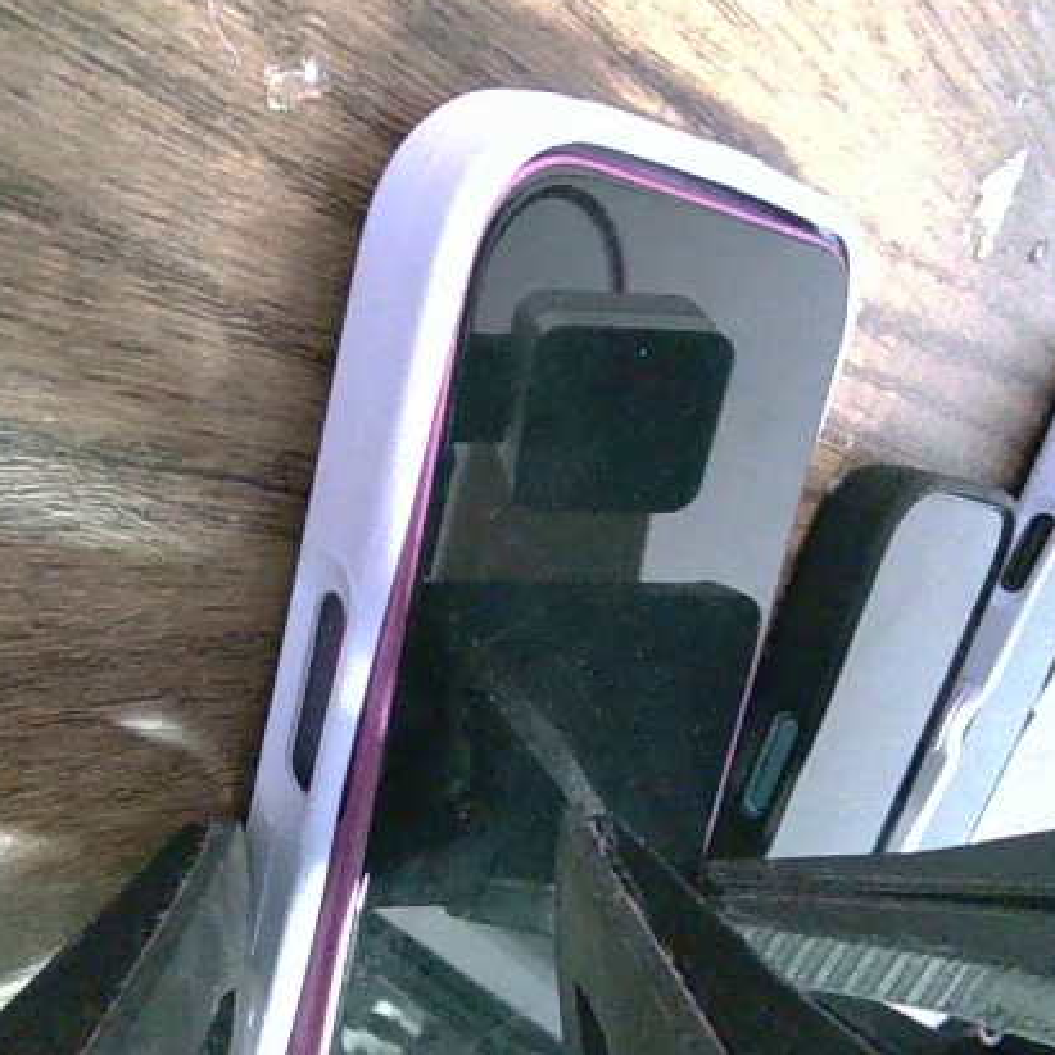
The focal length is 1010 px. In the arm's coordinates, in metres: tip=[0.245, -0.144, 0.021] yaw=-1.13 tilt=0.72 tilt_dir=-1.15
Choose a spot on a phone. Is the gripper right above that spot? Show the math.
Phone: at (596, 324)
Where the gripper would land: (372, 851)
Gap right in the picture ≈ 0.030 m
Gap up in the picture ≈ 0.047 m
Picture right, in the arm's axes = (cos(yaw), sin(yaw)) = (cos(-1.13), sin(-1.13)) = (0.427, -0.904)
Picture up, in the arm's axes = (-sin(yaw), cos(yaw)) = (0.904, 0.427)
Move = gap right × picture right + gap up × picture up = 0.030 × (0.427, -0.904) + 0.047 × (0.904, 0.427) = (0.055, -0.007) m
New position = tip + move = (0.245, -0.144) + (0.055, -0.007) = (0.300, -0.151) m
Distance to move = √(0.055² + (-0.007)²) = 0.055 m
Lined up (within 0.02 m)? 0.055 ≥ 0.02, so no
